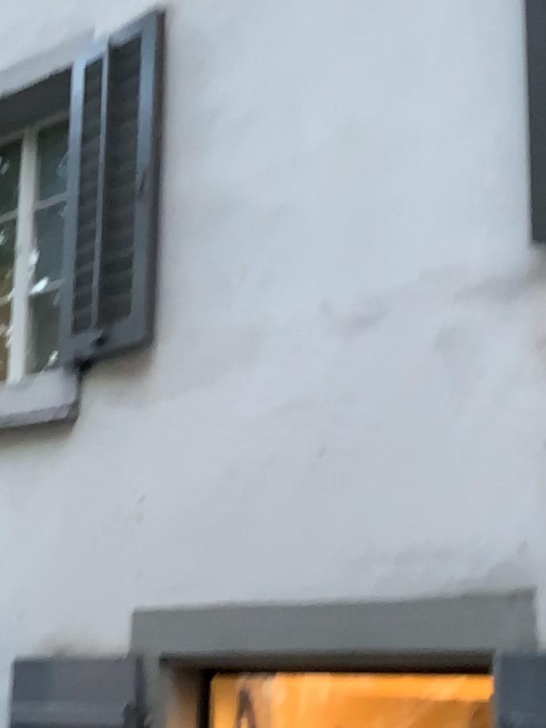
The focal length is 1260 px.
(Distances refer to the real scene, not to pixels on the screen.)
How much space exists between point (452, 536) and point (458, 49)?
1569 mm

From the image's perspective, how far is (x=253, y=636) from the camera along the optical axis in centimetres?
407

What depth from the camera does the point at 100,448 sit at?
15.6ft

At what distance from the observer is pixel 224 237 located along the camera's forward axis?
462 cm

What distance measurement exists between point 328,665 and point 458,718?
0.46m

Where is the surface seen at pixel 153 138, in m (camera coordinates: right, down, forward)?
(-0.46, -0.88, 4.90)

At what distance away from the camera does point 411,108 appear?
4.16m

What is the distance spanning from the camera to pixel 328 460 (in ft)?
13.2

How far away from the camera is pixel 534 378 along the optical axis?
360 centimetres

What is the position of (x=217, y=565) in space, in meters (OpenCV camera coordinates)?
(-0.19, 0.68, 4.23)

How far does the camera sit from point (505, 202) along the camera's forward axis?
3834 mm

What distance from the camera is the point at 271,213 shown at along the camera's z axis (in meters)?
4.48

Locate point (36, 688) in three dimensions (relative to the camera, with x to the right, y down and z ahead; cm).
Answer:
(-87, 119, 456)

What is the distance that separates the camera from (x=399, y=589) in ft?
12.2
